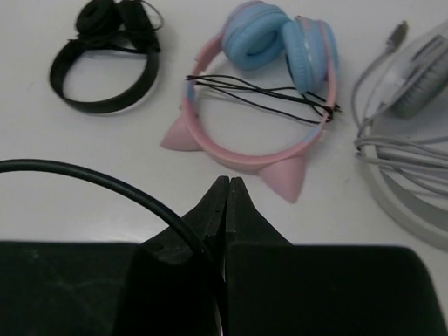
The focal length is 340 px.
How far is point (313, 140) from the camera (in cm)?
35.6
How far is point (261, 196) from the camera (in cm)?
36.6
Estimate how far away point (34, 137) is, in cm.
43.3
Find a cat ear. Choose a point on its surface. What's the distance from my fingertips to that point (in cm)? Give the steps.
Where the fingertips would meet: pixel (229, 185), depth ≈ 14.9 cm
Cat ear: pixel (284, 176), depth ≈ 35.4 cm
Forward = object depth − fingertip depth = 35.4 − 14.9 = 20.5 cm
Right of the fingertips ≈ 4.9 cm
Down from the fingertips ≈ 1.7 cm
Straight-line distance = √(forward² + right² + down²) = √(20.5² + 4.9² + 1.7²) = 21.1 cm
